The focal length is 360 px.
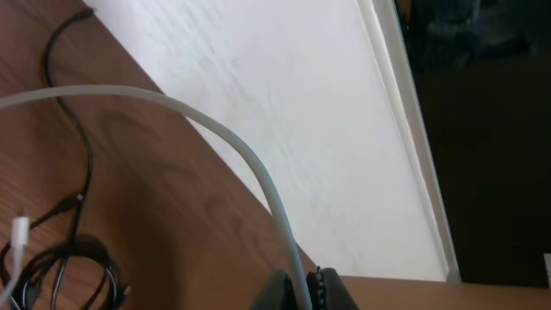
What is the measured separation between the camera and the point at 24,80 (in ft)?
1.42

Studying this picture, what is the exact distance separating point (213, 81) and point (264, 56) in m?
0.11

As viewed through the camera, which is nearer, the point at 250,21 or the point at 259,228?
the point at 250,21

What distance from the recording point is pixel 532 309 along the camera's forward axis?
0.75 m

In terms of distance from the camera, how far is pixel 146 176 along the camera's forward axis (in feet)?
1.85

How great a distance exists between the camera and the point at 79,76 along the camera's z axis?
486 millimetres

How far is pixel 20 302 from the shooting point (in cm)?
40.9

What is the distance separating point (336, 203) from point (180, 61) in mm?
404

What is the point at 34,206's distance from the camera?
0.43m

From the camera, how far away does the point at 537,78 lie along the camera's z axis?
110.4 centimetres

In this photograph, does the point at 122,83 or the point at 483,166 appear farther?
the point at 483,166

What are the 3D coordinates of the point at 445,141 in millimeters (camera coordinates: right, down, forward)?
(551, -45, 1106)

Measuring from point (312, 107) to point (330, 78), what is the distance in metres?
0.07

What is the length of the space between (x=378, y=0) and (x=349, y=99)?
0.14 metres

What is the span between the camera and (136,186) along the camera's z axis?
1.795ft

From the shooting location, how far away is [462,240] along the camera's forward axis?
88.7cm

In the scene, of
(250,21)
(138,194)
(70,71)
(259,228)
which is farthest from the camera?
(259,228)

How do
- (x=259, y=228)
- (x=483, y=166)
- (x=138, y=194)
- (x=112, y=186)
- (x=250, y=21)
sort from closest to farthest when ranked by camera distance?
(x=250, y=21) → (x=112, y=186) → (x=138, y=194) → (x=259, y=228) → (x=483, y=166)

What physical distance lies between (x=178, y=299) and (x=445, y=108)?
3.438ft

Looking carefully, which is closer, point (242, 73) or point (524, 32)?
point (242, 73)

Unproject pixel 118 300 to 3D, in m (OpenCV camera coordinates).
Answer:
(-0.218, 0.203, 0.505)

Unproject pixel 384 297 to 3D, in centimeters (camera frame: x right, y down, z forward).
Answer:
(30.0, 39.1, 94.0)

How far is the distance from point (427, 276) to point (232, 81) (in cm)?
72.6
